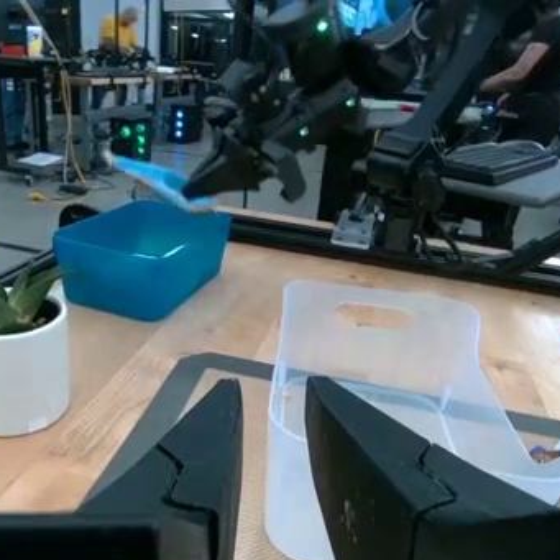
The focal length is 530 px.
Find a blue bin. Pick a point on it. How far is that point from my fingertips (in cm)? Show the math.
Where the fingertips would meet: pixel (270, 394), depth: about 11.0 cm
Blue bin: pixel (135, 271), depth: about 50.2 cm
Ahead = object depth - fingertip depth = 50.2 - 11.0 = 39.2 cm
Right of the fingertips: about -9.1 cm
Down from the fingertips: about -4.7 cm
Distance = sqrt(ahead^2 + right^2 + down^2) = sqrt(39.2^2 + (-9.1)^2 + (-4.7)^2) = 40.5 cm
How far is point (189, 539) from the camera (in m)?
0.044
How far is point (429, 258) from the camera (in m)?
0.691
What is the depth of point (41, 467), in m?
0.326
